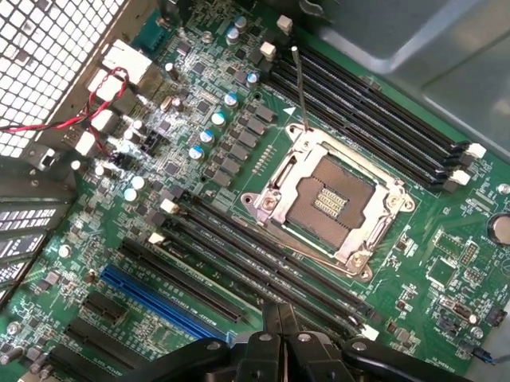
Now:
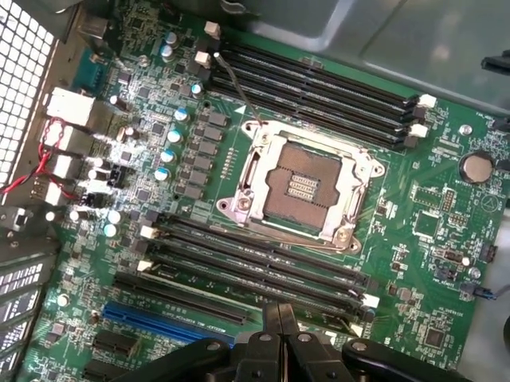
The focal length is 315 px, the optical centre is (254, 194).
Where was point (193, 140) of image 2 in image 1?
[234, 127]
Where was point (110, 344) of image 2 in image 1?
[100, 307]
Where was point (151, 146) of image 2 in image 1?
[191, 122]
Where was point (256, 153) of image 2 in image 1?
[293, 156]
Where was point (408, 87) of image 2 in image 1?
[459, 132]
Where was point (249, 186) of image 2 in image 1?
[278, 187]
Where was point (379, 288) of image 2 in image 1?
[379, 322]
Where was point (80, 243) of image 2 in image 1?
[96, 199]
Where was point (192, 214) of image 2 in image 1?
[214, 200]
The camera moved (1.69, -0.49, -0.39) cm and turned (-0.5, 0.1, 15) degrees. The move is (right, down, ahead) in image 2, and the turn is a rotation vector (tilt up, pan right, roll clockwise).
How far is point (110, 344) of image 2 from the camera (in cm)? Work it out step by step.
Same point in image 1: (100, 307)
Lens distortion: small
Corrected for the turn = (100, 307) rotated by (0.5, -0.1, -15) degrees = (134, 340)
Shift in x = 134 - 110 = 24 px
Pixels from centre = 134 - 254 = -120 px
Depth = (focal length · move right - pixels from centre · move ahead) / shift = (315 · 1.69 - (-120) · (-0.39)) / 24 = (532.35 - 46.8) / 24 = 485.55 / 24 = 20.2 cm
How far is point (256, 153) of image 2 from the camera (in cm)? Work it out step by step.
Same point in image 1: (293, 156)
Lens distortion: small
Corrected for the turn = (293, 156) rotated by (0.5, -0.1, -15) degrees = (281, 145)
Shift in x = 281 - 256 = 25 px
Pixels from centre = 281 - 254 = 27 px
Depth = (focal length · move right - pixels from centre · move ahead) / shift = (315 · 1.69 - 27 · (-0.39)) / 25 = (532.35 - (-10.53)) / 25 = 542.88 / 25 = 21.7 cm
